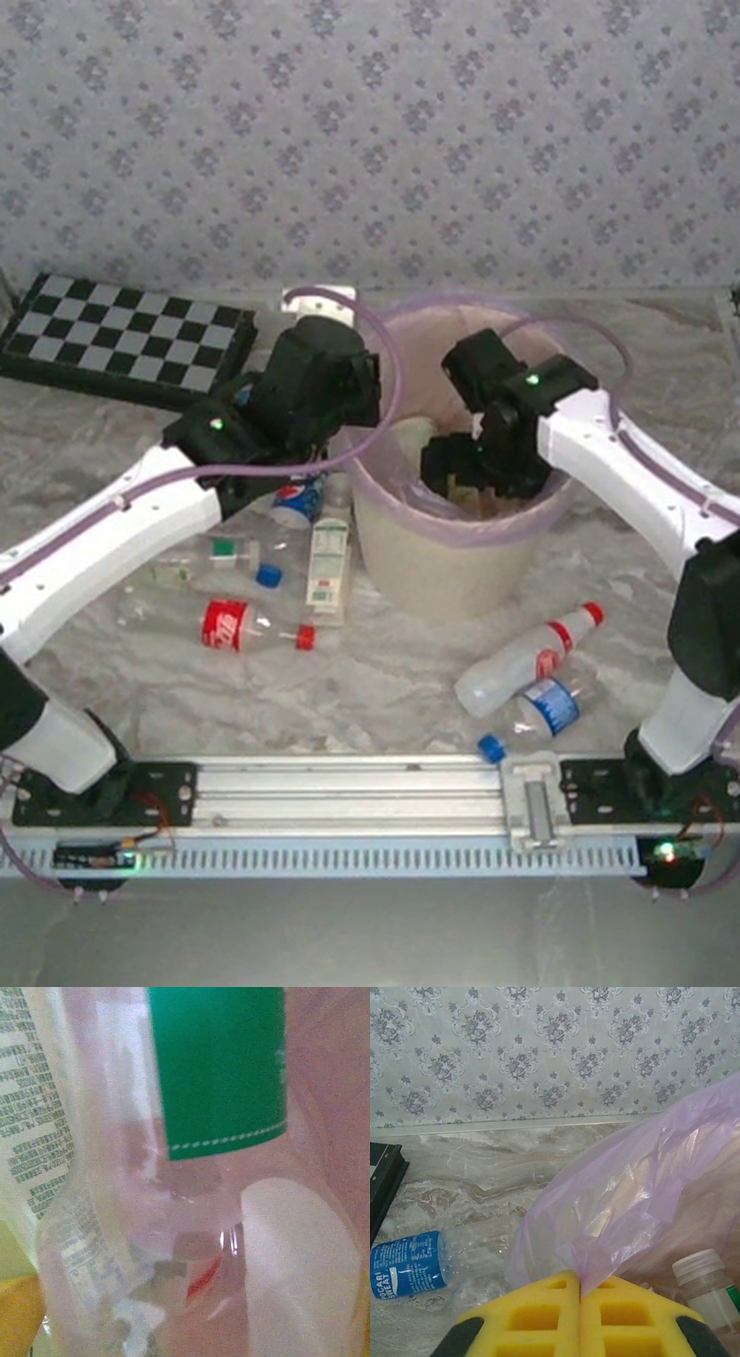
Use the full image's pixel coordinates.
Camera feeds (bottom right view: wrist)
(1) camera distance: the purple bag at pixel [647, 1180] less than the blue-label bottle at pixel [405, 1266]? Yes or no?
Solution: Yes.
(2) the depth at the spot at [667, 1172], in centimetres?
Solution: 8.6 centimetres.
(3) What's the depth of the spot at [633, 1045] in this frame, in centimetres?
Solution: 49.5 centimetres.
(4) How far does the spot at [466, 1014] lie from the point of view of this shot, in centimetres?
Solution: 41.7 centimetres.
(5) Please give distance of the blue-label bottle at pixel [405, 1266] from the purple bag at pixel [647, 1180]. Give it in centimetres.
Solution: 32.0 centimetres.
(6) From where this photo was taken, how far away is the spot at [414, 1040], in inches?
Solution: 17.1 inches.
